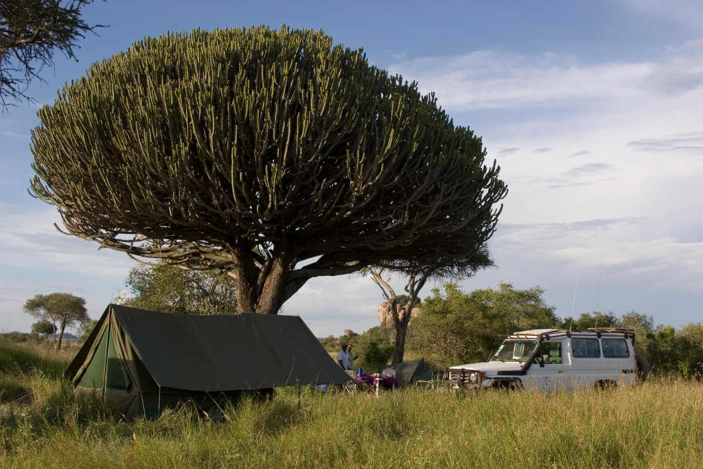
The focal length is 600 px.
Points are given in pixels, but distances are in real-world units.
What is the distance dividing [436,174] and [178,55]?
267 inches

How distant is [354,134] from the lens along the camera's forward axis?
14.0m

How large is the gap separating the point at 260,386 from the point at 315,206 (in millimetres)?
5235

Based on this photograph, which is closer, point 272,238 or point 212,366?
point 212,366

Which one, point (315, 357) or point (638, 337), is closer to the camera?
point (315, 357)

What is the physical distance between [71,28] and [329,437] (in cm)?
855

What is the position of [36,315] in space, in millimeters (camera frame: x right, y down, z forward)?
(-20850, 5334, 39469)

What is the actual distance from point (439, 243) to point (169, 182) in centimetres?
767

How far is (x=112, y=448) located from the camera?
5945 millimetres

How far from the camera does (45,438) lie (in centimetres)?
648

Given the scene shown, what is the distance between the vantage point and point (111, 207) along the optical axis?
14.1m

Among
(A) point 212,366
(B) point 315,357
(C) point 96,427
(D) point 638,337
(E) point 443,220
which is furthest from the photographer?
(D) point 638,337

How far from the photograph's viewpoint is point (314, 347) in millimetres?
12102

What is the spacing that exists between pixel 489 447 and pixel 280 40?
11.7 m

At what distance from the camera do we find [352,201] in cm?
1359

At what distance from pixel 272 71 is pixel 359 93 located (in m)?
2.06

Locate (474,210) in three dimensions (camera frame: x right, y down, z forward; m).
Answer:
(3.28, -0.65, 15.85)

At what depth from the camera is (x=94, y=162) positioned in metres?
13.5

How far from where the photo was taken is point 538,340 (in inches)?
495

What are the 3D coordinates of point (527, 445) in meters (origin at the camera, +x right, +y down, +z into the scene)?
(1.78, 2.14, 6.04)

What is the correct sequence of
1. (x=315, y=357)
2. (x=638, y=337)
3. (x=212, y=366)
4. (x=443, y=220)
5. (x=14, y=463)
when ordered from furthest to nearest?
(x=638, y=337) → (x=443, y=220) → (x=315, y=357) → (x=212, y=366) → (x=14, y=463)

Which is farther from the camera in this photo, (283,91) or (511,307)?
(511,307)

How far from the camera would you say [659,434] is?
6652 millimetres
